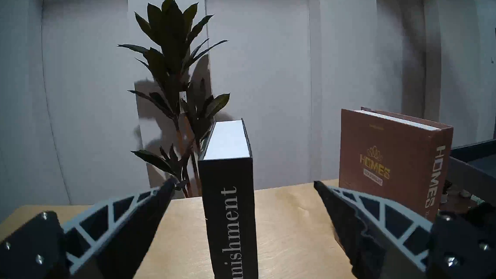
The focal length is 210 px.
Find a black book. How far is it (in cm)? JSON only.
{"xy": [226, 159], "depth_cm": 14.9}
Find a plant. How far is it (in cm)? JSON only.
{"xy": [170, 29], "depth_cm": 100.6}
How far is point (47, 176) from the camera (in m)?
1.332
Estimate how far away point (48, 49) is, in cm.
130.1
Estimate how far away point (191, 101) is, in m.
1.284
